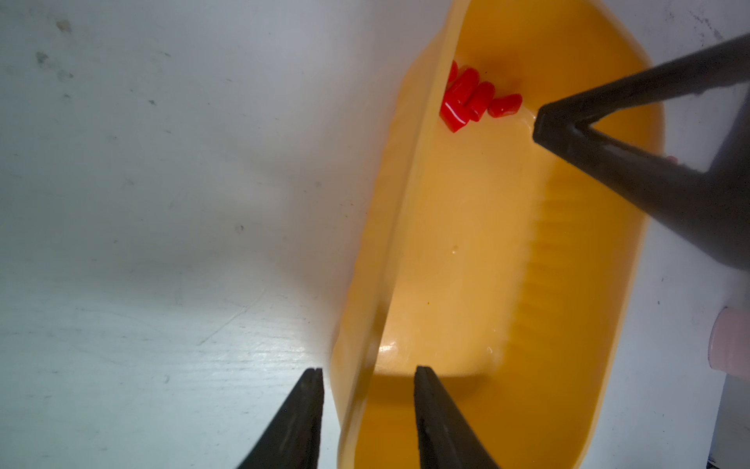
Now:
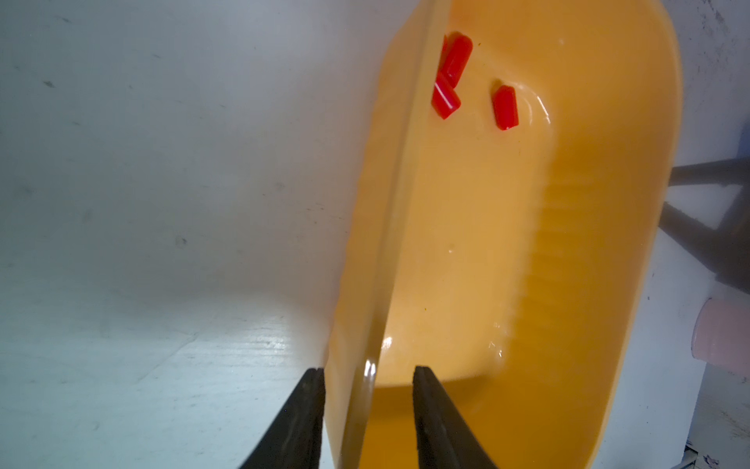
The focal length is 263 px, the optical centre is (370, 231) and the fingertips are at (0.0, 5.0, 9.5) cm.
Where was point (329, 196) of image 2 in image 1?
[355, 195]
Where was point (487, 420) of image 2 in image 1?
[486, 417]
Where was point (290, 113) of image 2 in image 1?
[326, 124]
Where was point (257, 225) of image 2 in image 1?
[297, 217]
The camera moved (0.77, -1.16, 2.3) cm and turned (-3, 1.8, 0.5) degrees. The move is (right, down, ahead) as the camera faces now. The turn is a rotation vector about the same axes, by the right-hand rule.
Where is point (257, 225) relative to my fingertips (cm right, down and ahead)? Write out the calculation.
In image 1: (297, 217)
Lens distortion: small
Without the rotation = (297, 217) rotated by (3, -1.8, -0.5) degrees = (288, 204)
Parallax in x = 288 − 257 = 31 px
Pixels from centre = 288 − 370 = -82 px
Depth = (focal length × move right − pixels from centre × move ahead) / parallax = (263 × 0.77 − (-82) × 2.3) / 31 = (202.51 − (-188.6)) / 31 = 391.11 / 31 = 12.6 cm
Right of the camera = (x − centre x) × depth / focal length = (257 − 370) × 12.6 / 263 = -5.4 cm
Down from the camera = (y − centre y) × depth / focal length = (225 − 231) × 12.6 / 263 = -0.3 cm
Offset = (right, down, depth) − fingertips = (-5.4, -0.3, 12.6) − (0.0, 5.0, 9.5) = (-5.4, -5.3, 3.1) cm
Between the fingers? no
